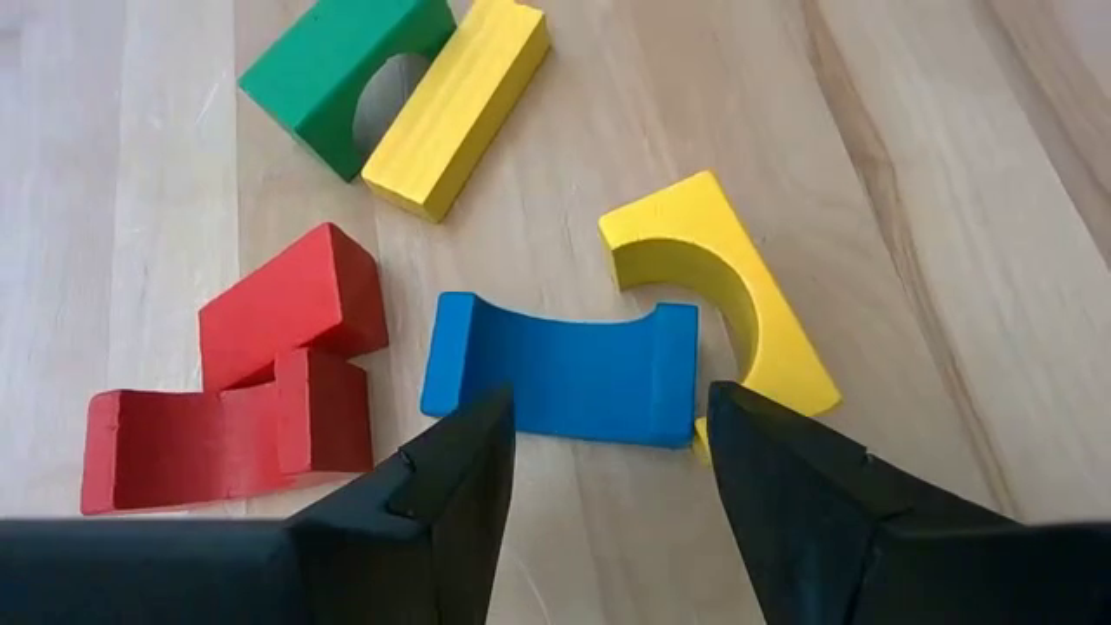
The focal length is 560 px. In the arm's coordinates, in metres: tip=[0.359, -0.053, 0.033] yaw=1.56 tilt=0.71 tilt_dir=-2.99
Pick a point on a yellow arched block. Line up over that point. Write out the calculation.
Yellow arched block: at (721, 297)
Spot straight below the gripper: (618, 435)
Gap right in the picture: about 0.027 m
Gap up in the picture: about 0.033 m
Picture right, in the arm's axes = (cos(yaw), sin(yaw)) = (cos(1.56), sin(1.56)) = (0.011, 1.000)
Picture up, in the arm's axes = (-sin(yaw), cos(yaw)) = (-1.000, 0.011)
Move = gap right * picture right + gap up * picture up = 0.027 * (0.011, 1.000) + 0.033 * (-1.000, 0.011) = (-0.033, 0.027) m
New position = tip + move = (0.359, -0.053) + (-0.033, 0.027) = (0.326, -0.026) m
Length of the move = sqrt((-0.033)^2 + 0.027^2) = 0.043 m
Lined up to begin with (within 0.02 m)? 0.043 >= 0.02, so no
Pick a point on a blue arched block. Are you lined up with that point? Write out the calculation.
Blue arched block: at (559, 368)
Spot straight below the gripper: (618, 435)
Gap right in the picture: about -0.014 m
Gap up in the picture: about 0.016 m
Picture right, in the arm's axes = (cos(yaw), sin(yaw)) = (cos(1.56), sin(1.56)) = (0.011, 1.000)
Picture up, in the arm's axes = (-sin(yaw), cos(yaw)) = (-1.000, 0.011)
Move = gap right * picture right + gap up * picture up = -0.014 * (0.011, 1.000) + 0.016 * (-1.000, 0.011) = (-0.016, -0.014) m
New position = tip + move = (0.359, -0.053) + (-0.016, -0.014) = (0.343, -0.067) m
Length of the move = sqrt((-0.016)^2 + (-0.014)^2) = 0.021 m
Lined up (within 0.02 m)? 0.021 >= 0.02, so no
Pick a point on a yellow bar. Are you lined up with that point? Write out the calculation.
Yellow bar: at (455, 106)
Spot straight below the gripper: (618, 435)
Gap right in the picture: about -0.045 m
Gap up in the picture: about 0.096 m
Picture right, in the arm's axes = (cos(yaw), sin(yaw)) = (cos(1.56), sin(1.56)) = (0.011, 1.000)
Picture up, in the arm's axes = (-sin(yaw), cos(yaw)) = (-1.000, 0.011)
Move = gap right * picture right + gap up * picture up = -0.045 * (0.011, 1.000) + 0.096 * (-1.000, 0.011) = (-0.096, -0.044) m
New position = tip + move = (0.359, -0.053) + (-0.096, -0.044) = (0.263, -0.097) m
Length of the move = sqrt((-0.096)^2 + (-0.044)^2) = 0.106 m
Lined up (within 0.02 m)? 0.106 >= 0.02, so no
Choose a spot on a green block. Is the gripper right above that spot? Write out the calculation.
Green block: at (339, 70)
Spot straight below the gripper: (618, 435)
Gap right in the picture: about -0.074 m
Gap up in the picture: about 0.099 m
Picture right, in the arm's axes = (cos(yaw), sin(yaw)) = (cos(1.56), sin(1.56)) = (0.011, 1.000)
Picture up, in the arm's axes = (-sin(yaw), cos(yaw)) = (-1.000, 0.011)
Move = gap right * picture right + gap up * picture up = -0.074 * (0.011, 1.000) + 0.099 * (-1.000, 0.011) = (-0.100, -0.073) m
New position = tip + move = (0.359, -0.053) + (-0.100, -0.073) = (0.259, -0.126) m
Length of the move = sqrt((-0.100)^2 + (-0.073)^2) = 0.124 m
Lined up (within 0.02 m)? 0.124 >= 0.02, so no
